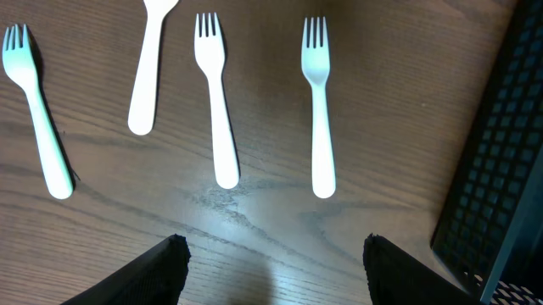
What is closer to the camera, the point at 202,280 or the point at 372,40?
the point at 372,40

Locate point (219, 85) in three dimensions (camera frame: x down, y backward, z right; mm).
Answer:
(-61, -250, -49)

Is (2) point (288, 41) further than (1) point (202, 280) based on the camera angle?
No

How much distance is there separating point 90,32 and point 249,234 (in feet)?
0.77

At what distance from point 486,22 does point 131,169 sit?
0.35 meters

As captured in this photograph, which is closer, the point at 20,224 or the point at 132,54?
the point at 132,54

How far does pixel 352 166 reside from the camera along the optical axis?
26.3 cm

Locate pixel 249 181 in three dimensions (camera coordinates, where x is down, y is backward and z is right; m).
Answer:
(0.027, -0.264, -0.023)

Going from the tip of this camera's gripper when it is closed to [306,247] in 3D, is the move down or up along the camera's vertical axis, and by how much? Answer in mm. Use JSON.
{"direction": "down", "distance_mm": 61}

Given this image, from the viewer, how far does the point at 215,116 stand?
25.3 centimetres

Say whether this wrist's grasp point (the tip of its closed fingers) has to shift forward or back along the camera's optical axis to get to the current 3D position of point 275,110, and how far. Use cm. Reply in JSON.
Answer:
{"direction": "forward", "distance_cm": 16.0}

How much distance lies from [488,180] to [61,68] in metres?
0.38

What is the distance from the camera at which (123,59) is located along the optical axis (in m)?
0.25

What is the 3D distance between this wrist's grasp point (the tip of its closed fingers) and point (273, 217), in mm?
177

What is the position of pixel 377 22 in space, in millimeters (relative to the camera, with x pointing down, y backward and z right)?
(-118, -246, 93)

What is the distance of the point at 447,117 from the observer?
0.26 m

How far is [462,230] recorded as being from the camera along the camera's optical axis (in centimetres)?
23.6

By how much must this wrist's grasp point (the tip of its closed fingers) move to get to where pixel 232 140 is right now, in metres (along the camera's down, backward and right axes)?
(-0.046, -0.163, -0.037)

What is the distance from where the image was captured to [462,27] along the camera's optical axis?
24.7 centimetres

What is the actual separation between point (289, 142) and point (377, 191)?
0.10 m

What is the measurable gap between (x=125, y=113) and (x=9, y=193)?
0.14m

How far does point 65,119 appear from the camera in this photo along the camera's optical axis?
0.25 meters

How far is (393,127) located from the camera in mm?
259

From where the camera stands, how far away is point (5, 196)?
10.34 inches

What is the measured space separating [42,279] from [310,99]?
1.054ft
